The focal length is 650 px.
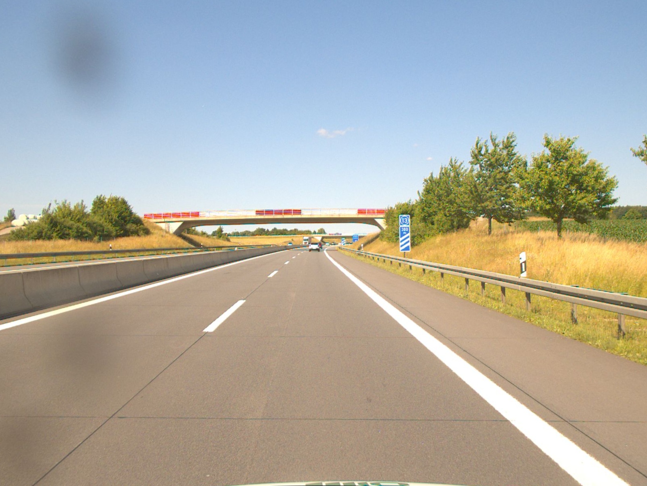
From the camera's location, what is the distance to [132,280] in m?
22.6

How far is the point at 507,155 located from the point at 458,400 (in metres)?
44.4

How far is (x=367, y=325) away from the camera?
12015mm

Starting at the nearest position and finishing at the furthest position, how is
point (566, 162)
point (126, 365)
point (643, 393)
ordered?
1. point (643, 393)
2. point (126, 365)
3. point (566, 162)

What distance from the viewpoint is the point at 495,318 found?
13389mm

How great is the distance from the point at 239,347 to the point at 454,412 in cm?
436

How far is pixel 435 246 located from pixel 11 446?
4913cm

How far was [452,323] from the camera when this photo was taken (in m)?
12.5

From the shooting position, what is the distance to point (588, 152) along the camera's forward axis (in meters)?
35.8

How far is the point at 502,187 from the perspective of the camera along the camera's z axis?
47.0 meters

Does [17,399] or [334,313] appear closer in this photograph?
[17,399]

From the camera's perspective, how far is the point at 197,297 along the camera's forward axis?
17648mm

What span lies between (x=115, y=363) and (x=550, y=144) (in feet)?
105

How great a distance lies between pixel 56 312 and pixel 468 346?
9.00 m

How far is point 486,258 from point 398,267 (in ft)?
15.8

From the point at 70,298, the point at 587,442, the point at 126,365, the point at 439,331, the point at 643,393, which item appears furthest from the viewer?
the point at 70,298

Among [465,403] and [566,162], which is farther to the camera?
[566,162]

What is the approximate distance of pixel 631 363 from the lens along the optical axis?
28.0ft

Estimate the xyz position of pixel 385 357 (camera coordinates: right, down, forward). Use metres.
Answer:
(0.84, 1.47, 8.84)

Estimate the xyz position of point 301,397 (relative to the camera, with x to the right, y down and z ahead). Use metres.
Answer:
(-0.21, 1.46, 6.47)

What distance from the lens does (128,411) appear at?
591 centimetres

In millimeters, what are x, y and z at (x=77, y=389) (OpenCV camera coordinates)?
(-2538, 1433, 6735)

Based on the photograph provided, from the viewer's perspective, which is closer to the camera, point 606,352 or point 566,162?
point 606,352
